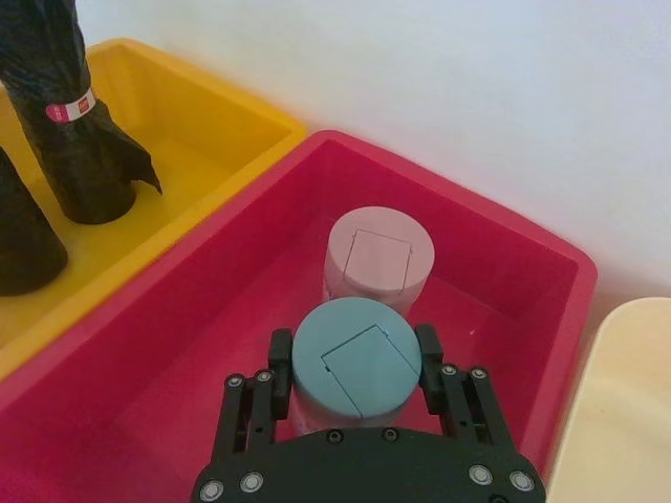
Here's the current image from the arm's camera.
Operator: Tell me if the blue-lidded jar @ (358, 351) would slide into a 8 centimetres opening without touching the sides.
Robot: Yes.
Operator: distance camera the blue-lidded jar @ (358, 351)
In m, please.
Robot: 0.16 metres.
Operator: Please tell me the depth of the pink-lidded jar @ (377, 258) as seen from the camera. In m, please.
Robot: 0.18 metres.
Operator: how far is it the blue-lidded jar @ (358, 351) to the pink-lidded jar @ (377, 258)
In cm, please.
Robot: 4 centimetres.
